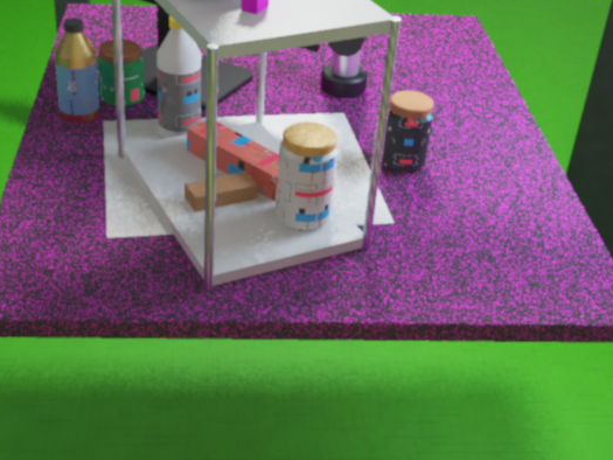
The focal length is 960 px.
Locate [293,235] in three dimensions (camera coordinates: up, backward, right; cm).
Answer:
(-0.7, -129.6, -1.7)

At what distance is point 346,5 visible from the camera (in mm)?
1148

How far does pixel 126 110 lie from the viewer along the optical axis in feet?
5.197

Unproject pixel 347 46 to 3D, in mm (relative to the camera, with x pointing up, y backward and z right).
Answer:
(312, -1620, 69)

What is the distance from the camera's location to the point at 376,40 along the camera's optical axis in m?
1.886

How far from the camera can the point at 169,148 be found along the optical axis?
1.458 m

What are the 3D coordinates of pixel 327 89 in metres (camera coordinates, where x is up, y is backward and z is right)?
(0.246, -1.672, 0.037)

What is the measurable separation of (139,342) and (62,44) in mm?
997

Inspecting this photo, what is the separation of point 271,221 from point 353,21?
12.93 inches

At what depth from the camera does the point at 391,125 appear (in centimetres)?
144.1

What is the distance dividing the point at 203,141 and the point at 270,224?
0.193m

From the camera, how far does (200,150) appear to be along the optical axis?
143.2 centimetres

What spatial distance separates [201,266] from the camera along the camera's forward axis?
1228 millimetres

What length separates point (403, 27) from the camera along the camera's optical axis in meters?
1.947

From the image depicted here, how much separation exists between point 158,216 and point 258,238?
157 mm

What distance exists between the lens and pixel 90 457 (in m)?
2.003

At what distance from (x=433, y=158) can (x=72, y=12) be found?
0.834m
